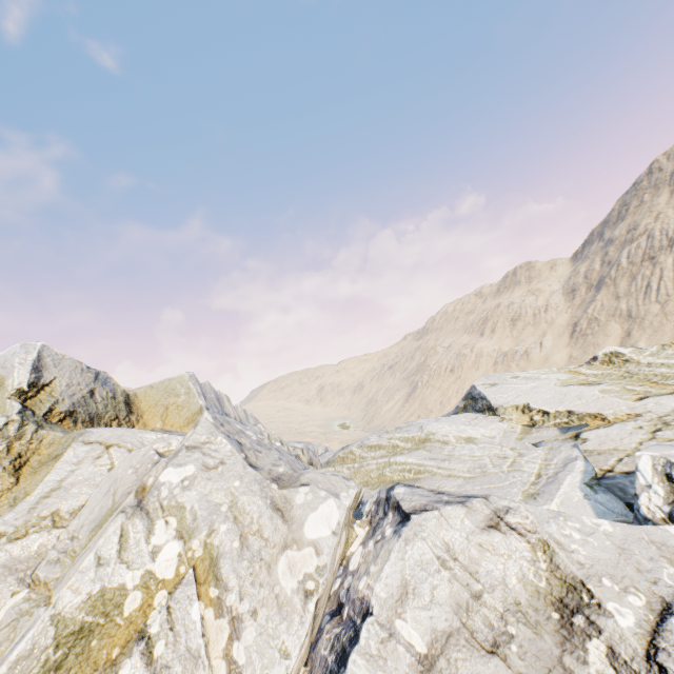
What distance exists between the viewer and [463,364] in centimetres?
7419

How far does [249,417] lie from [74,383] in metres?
13.4

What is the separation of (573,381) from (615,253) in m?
67.7

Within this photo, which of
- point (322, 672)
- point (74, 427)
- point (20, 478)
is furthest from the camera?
point (74, 427)

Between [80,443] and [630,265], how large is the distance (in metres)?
73.9

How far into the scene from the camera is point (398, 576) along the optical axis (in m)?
5.12

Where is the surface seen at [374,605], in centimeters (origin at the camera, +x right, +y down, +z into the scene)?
(54, 387, 487)

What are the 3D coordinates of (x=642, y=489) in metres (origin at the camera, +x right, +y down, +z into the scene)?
(5.73, 2.85, 6.31)

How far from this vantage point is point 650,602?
440cm

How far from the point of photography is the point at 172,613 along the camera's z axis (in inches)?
196

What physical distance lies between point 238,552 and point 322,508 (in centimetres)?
154

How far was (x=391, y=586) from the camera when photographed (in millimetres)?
5035

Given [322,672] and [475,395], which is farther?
[475,395]

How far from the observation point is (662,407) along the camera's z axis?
10.6 m

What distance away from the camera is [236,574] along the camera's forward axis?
530cm

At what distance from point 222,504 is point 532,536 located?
5.43 metres

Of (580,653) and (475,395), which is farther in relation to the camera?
(475,395)

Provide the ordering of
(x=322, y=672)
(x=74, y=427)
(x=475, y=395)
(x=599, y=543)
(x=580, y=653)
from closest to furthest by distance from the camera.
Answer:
(x=580, y=653), (x=322, y=672), (x=599, y=543), (x=74, y=427), (x=475, y=395)

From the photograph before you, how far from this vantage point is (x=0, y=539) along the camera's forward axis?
8.66 metres

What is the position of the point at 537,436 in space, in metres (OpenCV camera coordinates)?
(7.13, 3.54, 11.98)

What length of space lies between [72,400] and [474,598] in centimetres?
1523

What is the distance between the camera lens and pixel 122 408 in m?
15.8

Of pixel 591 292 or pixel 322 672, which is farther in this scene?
pixel 591 292
